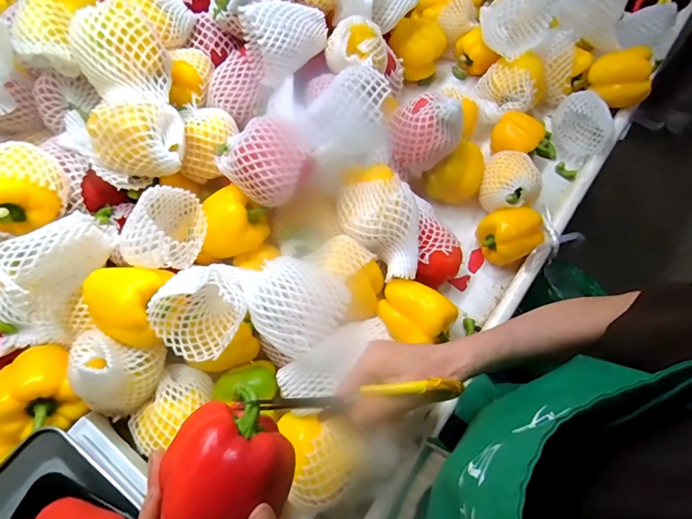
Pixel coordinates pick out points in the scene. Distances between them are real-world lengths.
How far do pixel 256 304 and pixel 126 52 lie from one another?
32.0cm

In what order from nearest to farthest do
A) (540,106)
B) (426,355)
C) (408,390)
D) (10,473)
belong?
(408,390), (426,355), (10,473), (540,106)

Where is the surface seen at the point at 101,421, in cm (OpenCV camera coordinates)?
(-27.6, 18.3, 43.6)

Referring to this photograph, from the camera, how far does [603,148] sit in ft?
2.139

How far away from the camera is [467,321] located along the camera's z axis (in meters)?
0.539

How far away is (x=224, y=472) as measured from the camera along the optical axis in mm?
227

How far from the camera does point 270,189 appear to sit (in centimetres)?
43.5

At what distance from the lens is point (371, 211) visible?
48.2 centimetres

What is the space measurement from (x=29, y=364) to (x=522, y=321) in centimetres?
53.4

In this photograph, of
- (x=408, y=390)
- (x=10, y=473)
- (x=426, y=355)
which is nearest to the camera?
(x=408, y=390)

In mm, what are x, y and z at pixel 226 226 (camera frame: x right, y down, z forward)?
(-142, -39, 463)

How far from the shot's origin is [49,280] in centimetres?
43.1

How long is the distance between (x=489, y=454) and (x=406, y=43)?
0.686 m

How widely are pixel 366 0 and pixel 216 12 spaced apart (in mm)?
216

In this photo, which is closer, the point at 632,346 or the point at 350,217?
the point at 632,346

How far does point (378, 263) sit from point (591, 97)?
46.5 cm

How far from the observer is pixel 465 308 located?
558 millimetres

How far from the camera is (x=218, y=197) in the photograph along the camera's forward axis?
46.6 cm

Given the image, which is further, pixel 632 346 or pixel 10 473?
pixel 10 473

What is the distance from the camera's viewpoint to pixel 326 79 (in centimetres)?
55.5

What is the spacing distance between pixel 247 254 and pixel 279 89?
0.231 meters

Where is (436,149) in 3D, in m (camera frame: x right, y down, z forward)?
(0.123, -0.149, 0.527)

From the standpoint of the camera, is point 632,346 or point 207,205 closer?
point 632,346
